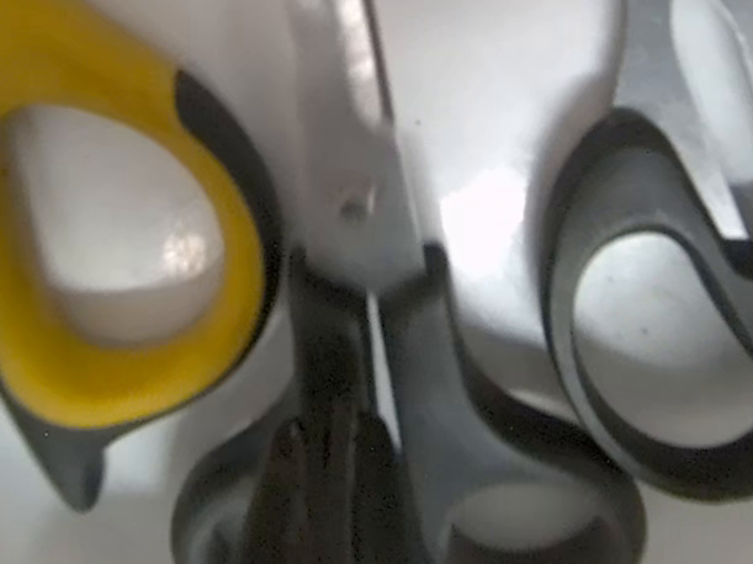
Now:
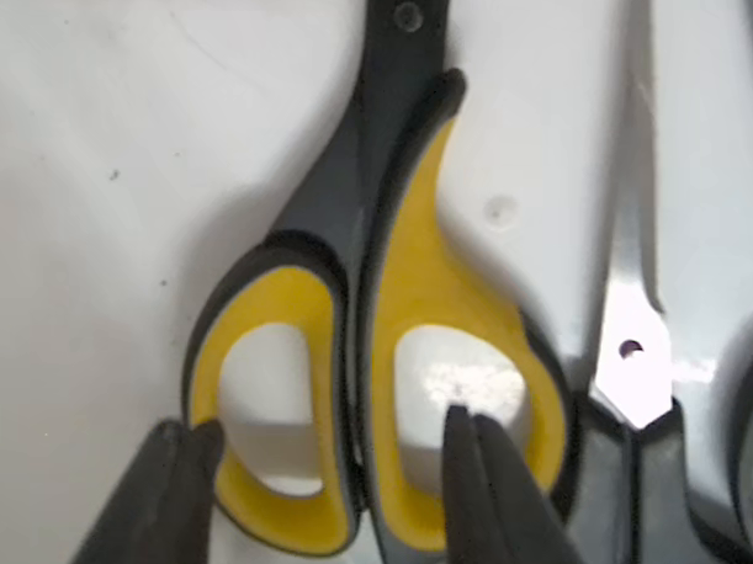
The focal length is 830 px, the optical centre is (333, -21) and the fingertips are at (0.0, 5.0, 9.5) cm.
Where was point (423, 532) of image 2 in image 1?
[83, 406]
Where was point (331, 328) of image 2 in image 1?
out of view
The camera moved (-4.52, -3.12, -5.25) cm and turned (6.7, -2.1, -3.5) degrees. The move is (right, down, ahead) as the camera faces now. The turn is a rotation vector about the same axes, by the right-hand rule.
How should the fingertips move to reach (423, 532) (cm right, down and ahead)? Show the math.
Same point in image 1: (83, 406)
Lens distortion: small
Without the rotation = (83, 406) rotated by (-6.7, 2.1, 3.5) degrees = (70, 515)
Disparity in x = 70 − 423 = -353 px
Pixels from centre = 70 − 333 = -263 px
Depth = (focal length × move right − pixels from centre × move ahead) / disparity = (830 × (-4.52) − (-263) × (-5.25)) / (-353) = (-3751.6 − 1380.75) / (-353) = -5132.35 / (-353) = 14.5 cm
Right of the camera ≈ 1.6 cm
Down from the camera ≈ 9.1 cm
From the fingertips = (right, down, depth) − fingertips = (1.6, 9.1, 14.5) − (0.0, 5.0, 9.5) = (1.6, 4.1, 5.0) cm
Between the fingers? no
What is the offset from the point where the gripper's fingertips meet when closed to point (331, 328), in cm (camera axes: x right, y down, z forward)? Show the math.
Same point in image 1: out of view, so can't triangulate
Depth by eye ≈ 14.3 cm
Right of the camera ≈ 0.0 cm
Down from the camera ≈ 5.6 cm
From the fingertips = (right, down, depth) − fingertips = (0.0, 5.6, 14.3) − (0.0, 5.0, 9.5) = (0.0, 0.6, 4.8) cm
Between the fingers? no
